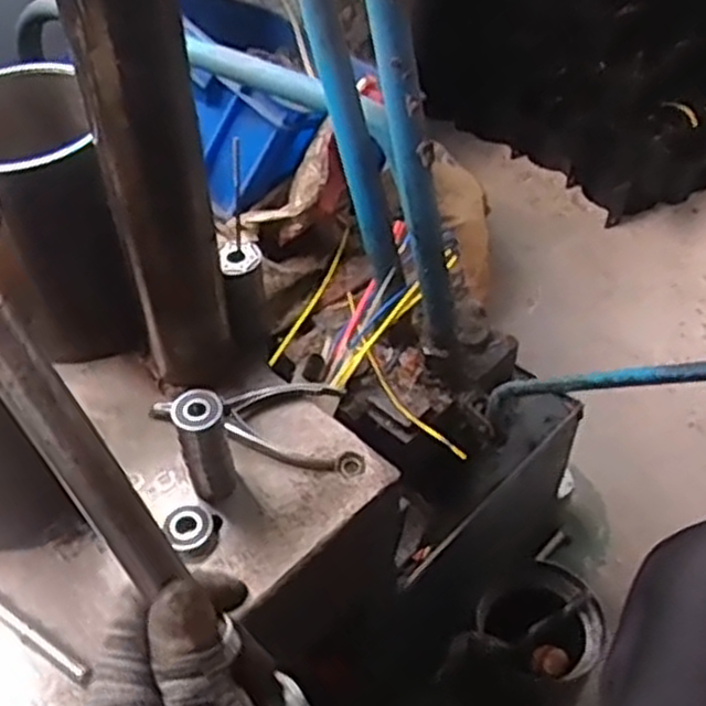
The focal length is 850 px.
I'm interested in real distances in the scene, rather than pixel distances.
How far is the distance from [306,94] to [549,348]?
25.85 inches

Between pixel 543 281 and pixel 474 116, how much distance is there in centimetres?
42.4

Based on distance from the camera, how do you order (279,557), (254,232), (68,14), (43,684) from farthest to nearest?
(254,232), (279,557), (43,684), (68,14)

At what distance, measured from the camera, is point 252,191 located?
86.3cm

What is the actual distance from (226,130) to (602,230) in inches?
32.27

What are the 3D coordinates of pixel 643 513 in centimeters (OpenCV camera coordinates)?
(34.3, 19.0, 103.4)

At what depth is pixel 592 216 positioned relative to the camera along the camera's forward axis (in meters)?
1.489

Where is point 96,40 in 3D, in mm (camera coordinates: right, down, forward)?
(-135, -165, 442)

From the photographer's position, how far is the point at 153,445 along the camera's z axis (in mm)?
606

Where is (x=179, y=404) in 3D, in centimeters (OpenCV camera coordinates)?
(-10.9, 3.2, 53.0)

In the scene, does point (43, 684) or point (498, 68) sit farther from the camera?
point (498, 68)

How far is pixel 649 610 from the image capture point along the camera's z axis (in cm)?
52.0

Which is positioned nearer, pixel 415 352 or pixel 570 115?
pixel 415 352

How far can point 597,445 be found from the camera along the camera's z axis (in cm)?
111.8

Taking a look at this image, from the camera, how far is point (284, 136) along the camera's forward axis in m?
0.842

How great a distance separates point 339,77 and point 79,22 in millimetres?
228

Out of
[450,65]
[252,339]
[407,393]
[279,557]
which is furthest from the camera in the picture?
[450,65]

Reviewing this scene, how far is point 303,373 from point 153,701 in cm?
43.3

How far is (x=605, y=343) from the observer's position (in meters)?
1.287

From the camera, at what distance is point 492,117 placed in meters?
1.604

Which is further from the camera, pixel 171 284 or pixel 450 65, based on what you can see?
pixel 450 65

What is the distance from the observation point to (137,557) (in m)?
0.332

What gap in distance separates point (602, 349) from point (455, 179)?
0.332 m
